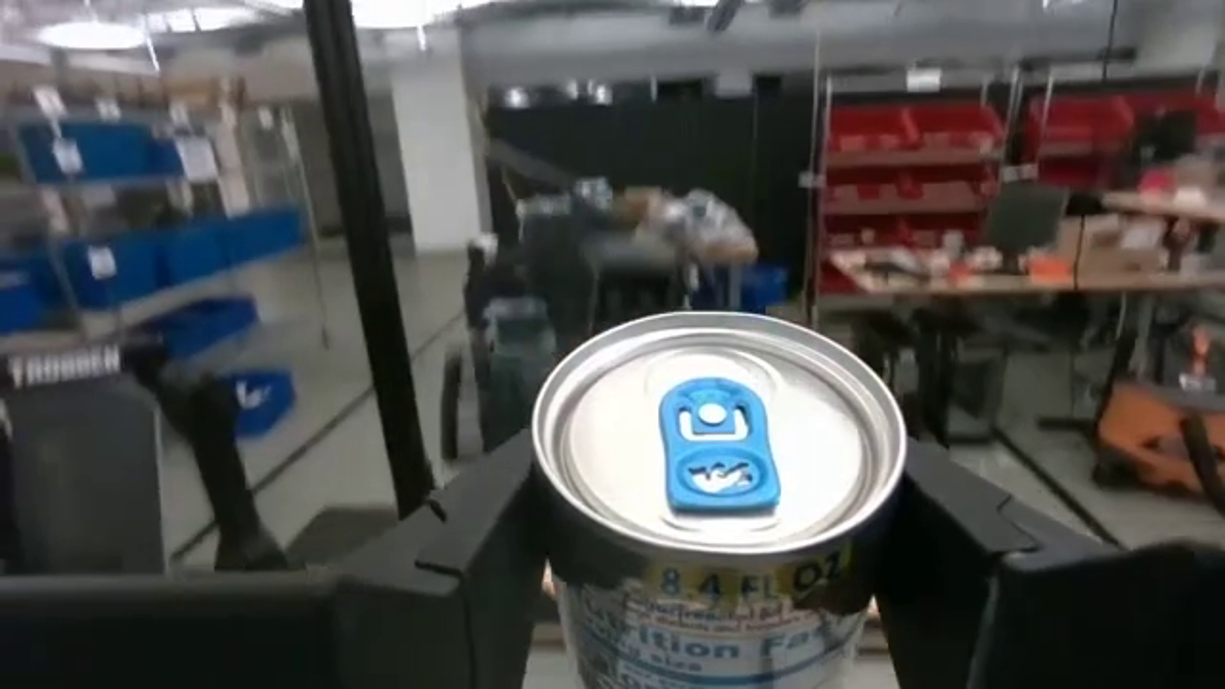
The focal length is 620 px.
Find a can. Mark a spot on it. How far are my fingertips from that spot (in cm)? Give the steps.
Where the fingertips would meet: at (673, 453), depth ≈ 10.9 cm
Can: at (720, 431), depth ≈ 9.4 cm
Ahead = object depth - fingertip depth = 9.4 - 10.9 = -1.5 cm
Right of the fingertips ≈ 0.6 cm
Down from the fingertips ≈ -0.6 cm
Distance = sqrt(ahead^2 + right^2 + down^2) = sqrt((-1.5)^2 + 0.6^2 + (-0.6)^2) = 1.7 cm
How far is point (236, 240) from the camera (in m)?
3.738
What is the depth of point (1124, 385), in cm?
255.9
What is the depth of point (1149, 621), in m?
0.045
